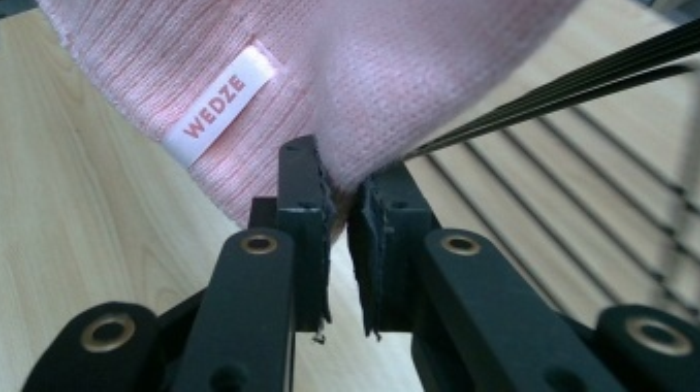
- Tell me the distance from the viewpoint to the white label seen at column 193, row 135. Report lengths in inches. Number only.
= 5.6
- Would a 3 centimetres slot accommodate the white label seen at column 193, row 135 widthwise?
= yes
